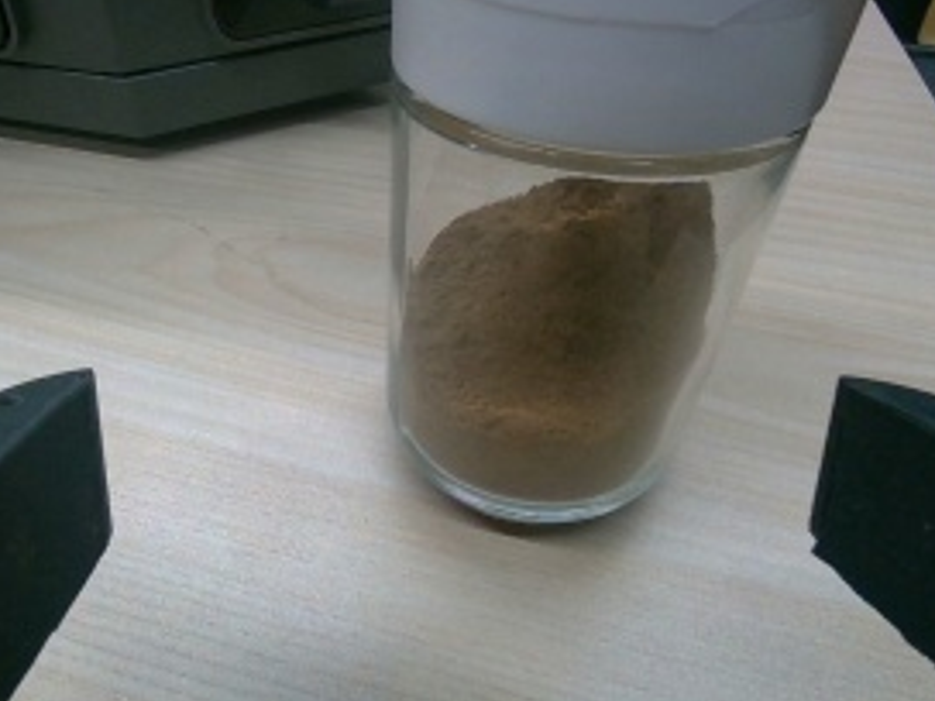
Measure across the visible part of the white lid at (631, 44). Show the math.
Actual size ≈ 5.6 cm
Opposite edges: (393, 44), (843, 44)
Size in pixels = 843 − 393 = 450 px
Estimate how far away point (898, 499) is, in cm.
7.7
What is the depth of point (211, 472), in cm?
14.8
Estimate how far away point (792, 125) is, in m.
0.09
